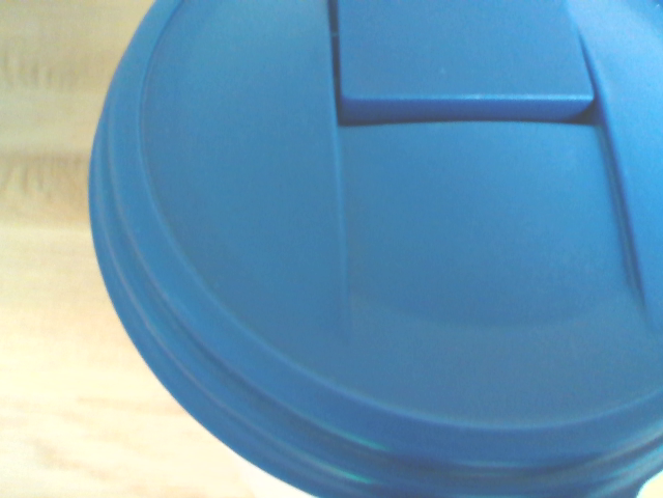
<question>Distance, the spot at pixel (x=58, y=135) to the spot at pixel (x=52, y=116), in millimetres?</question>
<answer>approx 15 mm</answer>
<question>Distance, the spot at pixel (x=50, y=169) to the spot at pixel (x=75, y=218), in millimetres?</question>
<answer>approx 40 mm</answer>
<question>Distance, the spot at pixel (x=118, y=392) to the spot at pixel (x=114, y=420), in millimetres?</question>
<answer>approx 16 mm</answer>
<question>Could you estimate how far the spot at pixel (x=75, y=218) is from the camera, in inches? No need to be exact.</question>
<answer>Close to 16 in.</answer>
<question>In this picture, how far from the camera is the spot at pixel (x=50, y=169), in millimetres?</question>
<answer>Roughly 413 mm from the viewpoint.</answer>
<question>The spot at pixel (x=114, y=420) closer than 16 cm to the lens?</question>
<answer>no</answer>
